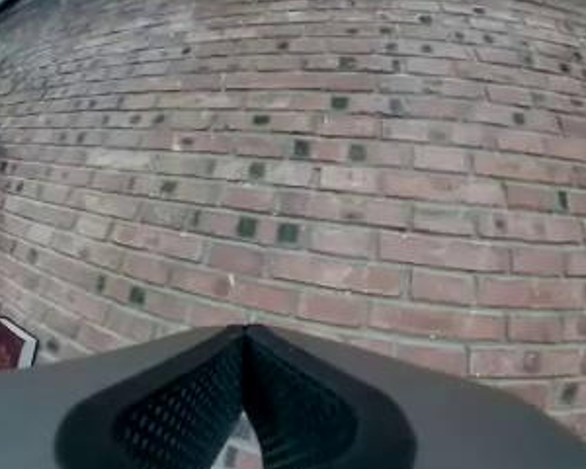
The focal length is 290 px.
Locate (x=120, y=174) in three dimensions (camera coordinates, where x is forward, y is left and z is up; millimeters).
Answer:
(610, 407, 131)

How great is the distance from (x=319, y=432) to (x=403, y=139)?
56.3 centimetres

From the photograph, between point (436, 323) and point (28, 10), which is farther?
point (28, 10)

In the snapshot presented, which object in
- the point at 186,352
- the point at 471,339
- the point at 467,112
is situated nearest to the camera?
the point at 186,352

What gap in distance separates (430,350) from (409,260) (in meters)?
0.15

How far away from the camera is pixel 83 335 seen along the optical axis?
0.53 m

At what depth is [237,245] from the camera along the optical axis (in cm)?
54.1

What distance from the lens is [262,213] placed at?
21.65 inches

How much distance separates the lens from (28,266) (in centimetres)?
58.5

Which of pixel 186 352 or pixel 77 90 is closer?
pixel 186 352

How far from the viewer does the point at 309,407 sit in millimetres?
81

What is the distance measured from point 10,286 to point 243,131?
737 mm

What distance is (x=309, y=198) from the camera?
544mm

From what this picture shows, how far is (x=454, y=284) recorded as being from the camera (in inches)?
18.92

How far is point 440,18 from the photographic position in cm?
60.1

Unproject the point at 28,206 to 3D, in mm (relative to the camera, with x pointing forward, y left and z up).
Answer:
(632, 738, 50)

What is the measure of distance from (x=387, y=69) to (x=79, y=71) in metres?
0.97

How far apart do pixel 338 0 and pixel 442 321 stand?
799 mm

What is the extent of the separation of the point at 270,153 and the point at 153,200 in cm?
27.2

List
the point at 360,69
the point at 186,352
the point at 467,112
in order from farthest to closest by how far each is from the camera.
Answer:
the point at 360,69 > the point at 467,112 > the point at 186,352

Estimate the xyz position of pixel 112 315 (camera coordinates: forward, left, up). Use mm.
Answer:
(536, 360, -179)

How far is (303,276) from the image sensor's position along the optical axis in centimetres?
51.4

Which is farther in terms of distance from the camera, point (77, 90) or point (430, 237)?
point (77, 90)
